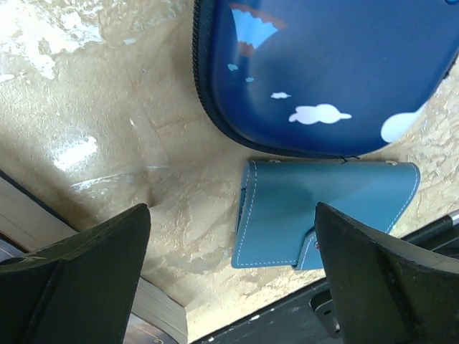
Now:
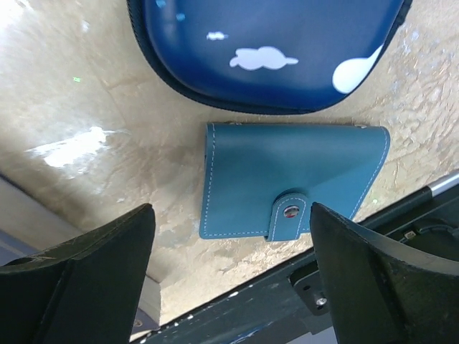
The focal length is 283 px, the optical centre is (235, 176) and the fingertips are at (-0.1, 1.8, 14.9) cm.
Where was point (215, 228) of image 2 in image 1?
[247, 258]
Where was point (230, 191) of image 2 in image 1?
[266, 224]
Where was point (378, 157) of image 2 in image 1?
[408, 191]
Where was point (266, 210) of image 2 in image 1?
[297, 241]
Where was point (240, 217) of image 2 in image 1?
[272, 246]
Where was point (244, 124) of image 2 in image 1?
[283, 161]
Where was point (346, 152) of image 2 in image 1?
[378, 188]
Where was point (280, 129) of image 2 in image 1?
[318, 166]
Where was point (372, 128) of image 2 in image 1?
[402, 165]
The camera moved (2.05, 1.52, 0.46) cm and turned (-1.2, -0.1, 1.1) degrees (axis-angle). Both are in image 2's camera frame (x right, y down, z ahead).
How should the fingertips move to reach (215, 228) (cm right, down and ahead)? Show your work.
In image 1: (247, 258)
Lens distortion: small
Without the rotation = (247, 258) rotated by (1.2, 0.1, -1.1) degrees = (249, 251)
Parallax in x = 249 − 215 = 34 px
Pixels from centre = 249 − 235 = 14 px
Depth = (focal length × move right − pixels from centre × move ahead) / parallax = (283 × 2.05 − 14 × 0.46) / 34 = (580.15 − 6.44) / 34 = 573.71 / 34 = 16.9 cm
Right of the camera = (x − centre x) × depth / focal length = (215 − 235) × 16.9 / 283 = -1.2 cm
Down from the camera = (y − centre y) × depth / focal length = (228 − 176) × 16.9 / 283 = 3.1 cm
From the fingertips = (right, down, depth) − fingertips = (-1.2, 3.1, 16.9) − (-0.1, 1.8, 14.9) = (-1.1, 1.3, 2.0) cm
Between the fingers? no
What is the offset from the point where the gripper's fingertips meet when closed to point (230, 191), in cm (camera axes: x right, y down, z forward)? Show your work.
In image 1: (266, 224)
Lens distortion: small
Without the rotation = (266, 224) rotated by (1.2, 0.1, -1.1) degrees = (267, 217)
Parallax in x = 267 − 230 = 37 px
Pixels from centre = 267 − 235 = 32 px
Depth = (focal length × move right − pixels from centre × move ahead) / parallax = (283 × 2.05 − 32 × 0.46) / 37 = (580.15 − 14.72) / 37 = 565.43 / 37 = 15.3 cm
Right of the camera = (x − centre x) × depth / focal length = (230 − 235) × 15.3 / 283 = -0.3 cm
Down from the camera = (y − centre y) × depth / focal length = (191 − 176) × 15.3 / 283 = 0.8 cm
From the fingertips = (right, down, depth) − fingertips = (-0.3, 0.8, 15.3) − (-0.1, 1.8, 14.9) = (-0.2, -1.0, 0.4) cm
Between the fingers? maybe
